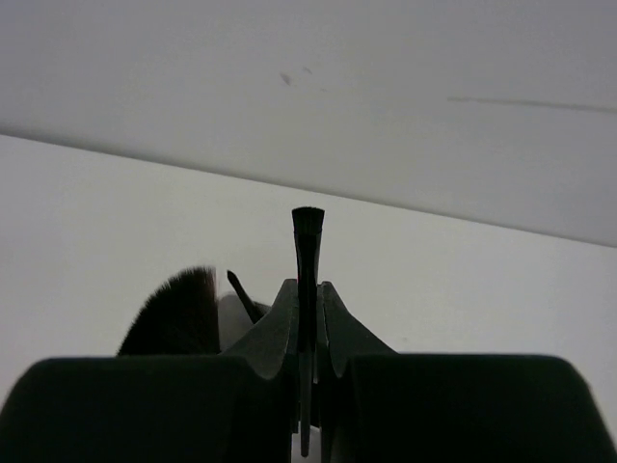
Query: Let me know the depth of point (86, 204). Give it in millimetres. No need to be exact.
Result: 423
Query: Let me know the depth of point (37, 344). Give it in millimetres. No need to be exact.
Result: 332
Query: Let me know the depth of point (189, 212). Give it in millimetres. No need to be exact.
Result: 410
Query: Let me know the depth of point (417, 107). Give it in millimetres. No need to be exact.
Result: 304
